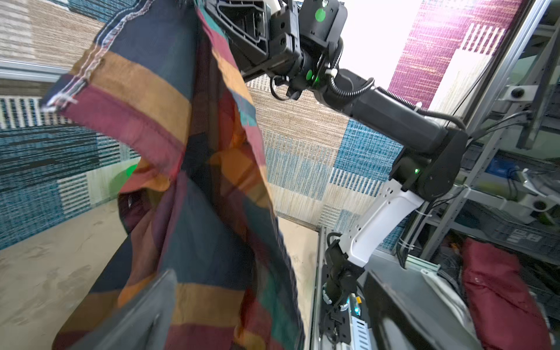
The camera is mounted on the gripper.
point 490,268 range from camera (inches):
21.0
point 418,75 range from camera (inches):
21.8
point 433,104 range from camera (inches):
22.2
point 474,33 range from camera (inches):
19.6
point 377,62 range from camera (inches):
22.4
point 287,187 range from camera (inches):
31.9
